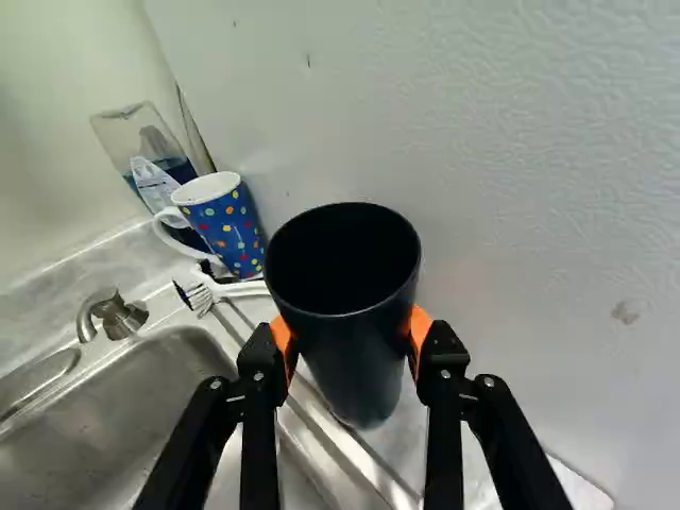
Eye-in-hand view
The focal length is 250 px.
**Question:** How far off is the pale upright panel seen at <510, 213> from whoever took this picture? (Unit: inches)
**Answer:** 4.8

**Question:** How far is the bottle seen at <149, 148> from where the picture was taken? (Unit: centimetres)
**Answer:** 32.7

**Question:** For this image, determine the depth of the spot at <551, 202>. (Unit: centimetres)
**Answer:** 10.8

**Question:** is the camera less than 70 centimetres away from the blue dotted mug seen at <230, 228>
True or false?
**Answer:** True.

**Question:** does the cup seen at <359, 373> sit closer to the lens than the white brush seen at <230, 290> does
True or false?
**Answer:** True.

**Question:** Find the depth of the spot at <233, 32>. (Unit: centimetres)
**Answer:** 19.3

